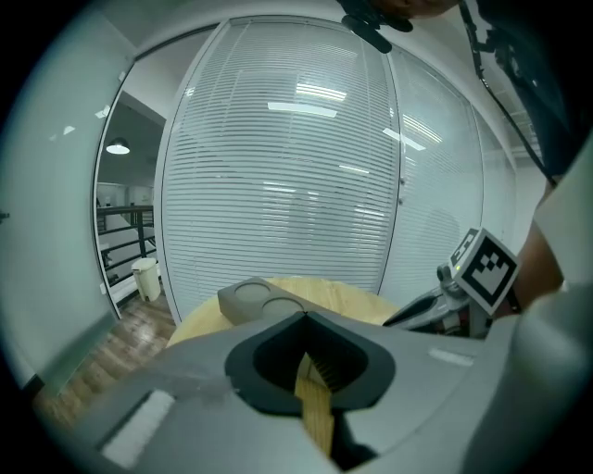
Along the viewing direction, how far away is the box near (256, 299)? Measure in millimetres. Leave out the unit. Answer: 277
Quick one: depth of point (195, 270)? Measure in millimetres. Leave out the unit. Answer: 552
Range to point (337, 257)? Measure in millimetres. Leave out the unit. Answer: 628
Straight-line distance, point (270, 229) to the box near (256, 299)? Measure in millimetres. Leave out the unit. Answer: 333
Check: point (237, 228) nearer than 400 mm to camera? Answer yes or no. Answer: No
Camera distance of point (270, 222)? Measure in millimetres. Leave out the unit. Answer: 558
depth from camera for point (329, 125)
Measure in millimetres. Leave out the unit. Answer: 504
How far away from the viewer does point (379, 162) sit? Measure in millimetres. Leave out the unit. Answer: 562
